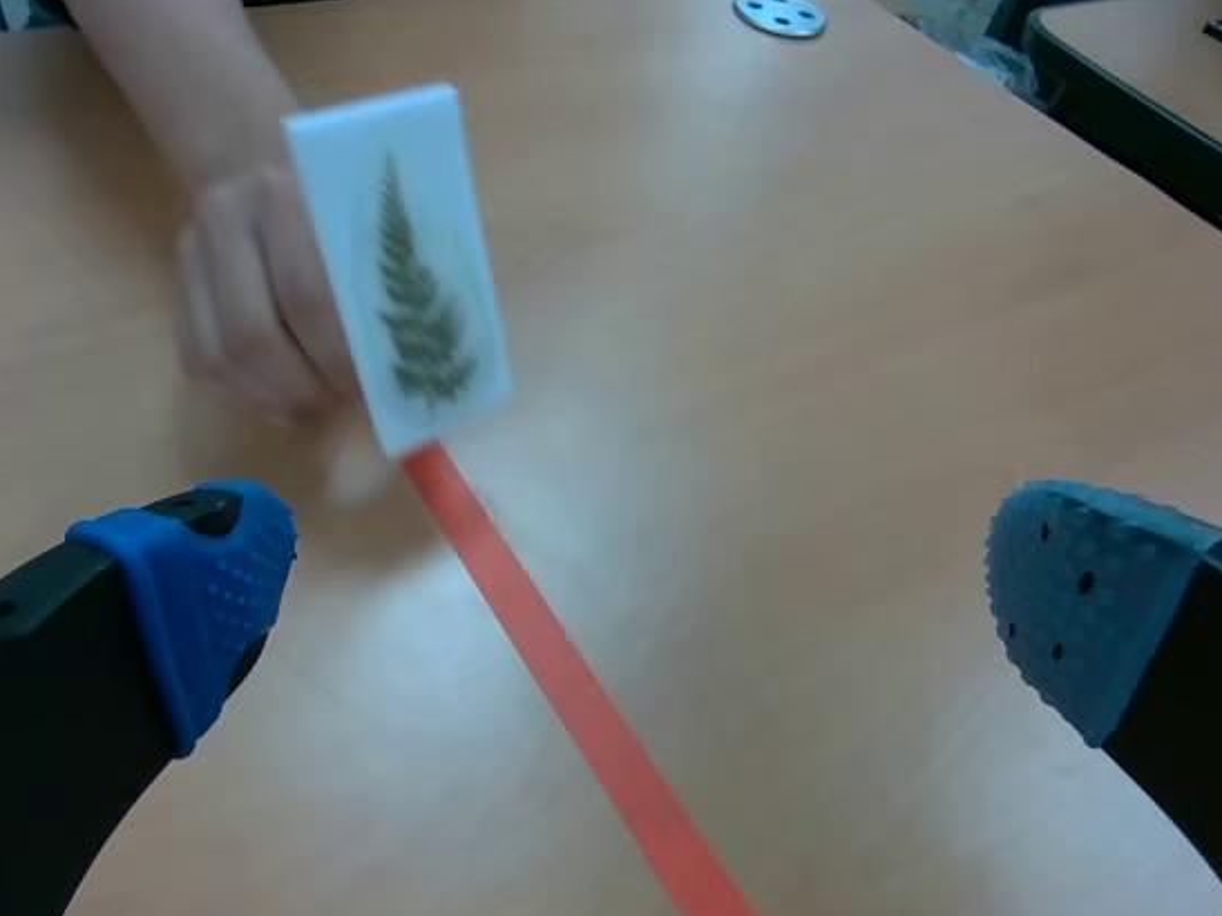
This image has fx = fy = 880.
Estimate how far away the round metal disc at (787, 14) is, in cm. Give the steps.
Real size ≈ 6.9 cm
Edges: (733, 6), (825, 21)
Size in the image = √((825 - 733)² + (21 - 6)²) = 93 px
Depth = focal length · real size / size in the image = 880 · 6.9 / 93 = 65.3 cm
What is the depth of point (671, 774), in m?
0.293
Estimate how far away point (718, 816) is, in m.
0.287
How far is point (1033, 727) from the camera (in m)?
0.324
